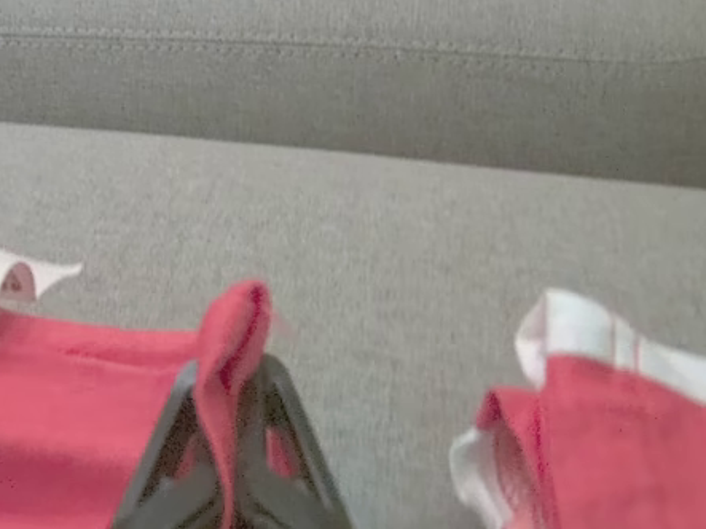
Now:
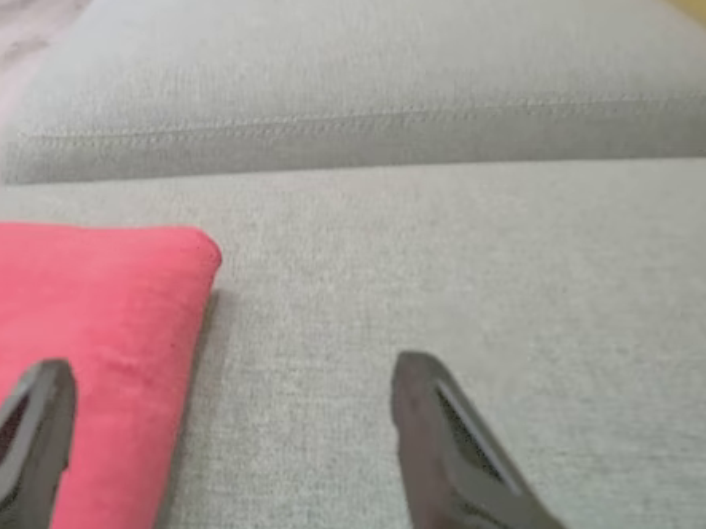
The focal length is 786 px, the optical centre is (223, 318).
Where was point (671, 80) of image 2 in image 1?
[634, 34]
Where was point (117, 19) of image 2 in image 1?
out of view
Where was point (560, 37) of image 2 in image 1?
out of view
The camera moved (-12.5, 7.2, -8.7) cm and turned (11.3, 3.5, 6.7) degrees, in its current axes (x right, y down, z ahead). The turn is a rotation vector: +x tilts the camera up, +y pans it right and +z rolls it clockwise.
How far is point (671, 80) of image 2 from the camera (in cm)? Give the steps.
Match in image 1: (634, 34)
Lens distortion: small
Without the rotation = (634, 34) rotated by (-11.3, -3.5, -6.7) degrees = (531, 166)
Shift in x = 531 − 671 = -140 px
Pixels from centre = 531 − 223 = 308 px
Depth = (focal length × move right − pixels from centre × move ahead) ÷ shift = (786 × (-12.5) − 308 × (-8.7)) ÷ (-140) = (-9825 − (-2679.6)) ÷ (-140) = -7145.4 ÷ (-140) = 51.0 cm
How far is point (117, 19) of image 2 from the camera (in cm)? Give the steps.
Match in image 1: out of view, so can't triangulate
Depth by eye ≈ 67.3 cm
